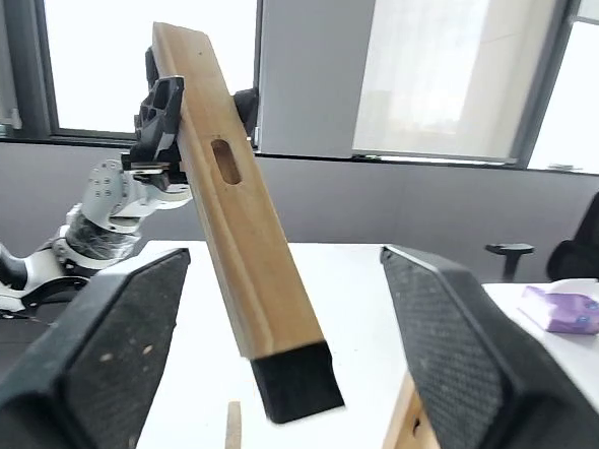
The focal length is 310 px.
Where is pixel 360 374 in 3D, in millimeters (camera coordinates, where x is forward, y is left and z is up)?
(471, -95, -232)

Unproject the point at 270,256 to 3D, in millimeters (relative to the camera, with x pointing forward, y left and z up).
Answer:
(173, 17, -18)

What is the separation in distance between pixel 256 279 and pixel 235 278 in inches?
0.45

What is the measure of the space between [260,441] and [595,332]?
70.2 cm

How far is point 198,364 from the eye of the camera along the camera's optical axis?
46.0 cm

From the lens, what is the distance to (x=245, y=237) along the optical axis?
0.17 meters

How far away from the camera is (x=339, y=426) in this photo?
1.250ft

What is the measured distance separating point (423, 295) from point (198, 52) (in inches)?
9.64

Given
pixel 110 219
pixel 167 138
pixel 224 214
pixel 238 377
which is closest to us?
pixel 224 214

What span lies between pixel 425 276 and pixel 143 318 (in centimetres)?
7.0

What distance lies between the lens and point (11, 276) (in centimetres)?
34.8

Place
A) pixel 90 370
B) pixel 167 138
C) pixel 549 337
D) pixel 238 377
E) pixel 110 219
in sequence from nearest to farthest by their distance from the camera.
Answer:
pixel 90 370 → pixel 167 138 → pixel 110 219 → pixel 238 377 → pixel 549 337

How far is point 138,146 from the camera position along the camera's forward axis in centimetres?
25.9

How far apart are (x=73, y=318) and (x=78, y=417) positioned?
1.9 centimetres

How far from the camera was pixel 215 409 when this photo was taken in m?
0.39

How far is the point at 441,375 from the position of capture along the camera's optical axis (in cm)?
6.9

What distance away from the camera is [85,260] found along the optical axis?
382 mm

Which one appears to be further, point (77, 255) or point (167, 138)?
point (77, 255)

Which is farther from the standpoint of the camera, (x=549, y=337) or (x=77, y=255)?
(x=549, y=337)

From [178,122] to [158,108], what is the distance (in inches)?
1.09

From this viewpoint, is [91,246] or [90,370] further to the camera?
[91,246]

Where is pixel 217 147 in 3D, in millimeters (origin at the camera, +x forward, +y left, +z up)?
(206, 55, 51)

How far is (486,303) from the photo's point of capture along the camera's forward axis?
2.54 inches
